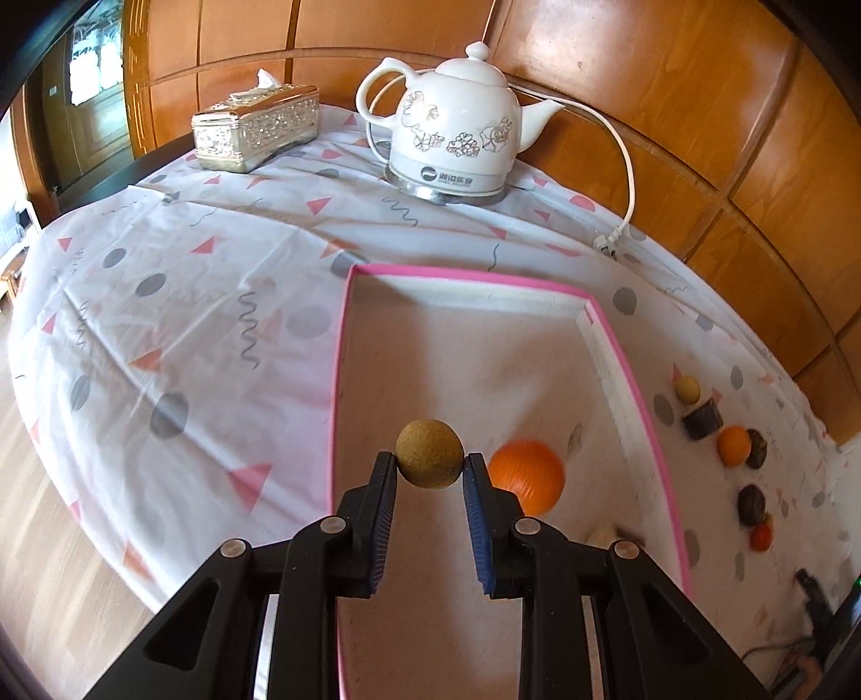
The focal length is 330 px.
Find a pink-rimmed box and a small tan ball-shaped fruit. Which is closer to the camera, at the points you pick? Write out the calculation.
Pink-rimmed box: at (484, 359), depth ≈ 21.3 cm
Small tan ball-shaped fruit: at (429, 454), depth ≈ 11.3 cm
Comparison: 11.3 < 21.3
Answer: small tan ball-shaped fruit
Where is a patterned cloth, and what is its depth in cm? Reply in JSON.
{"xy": [189, 302], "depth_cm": 19.9}
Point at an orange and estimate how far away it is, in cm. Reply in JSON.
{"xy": [529, 477], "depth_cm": 13.7}
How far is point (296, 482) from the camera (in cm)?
15.0
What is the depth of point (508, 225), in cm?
30.6
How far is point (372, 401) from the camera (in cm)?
18.0
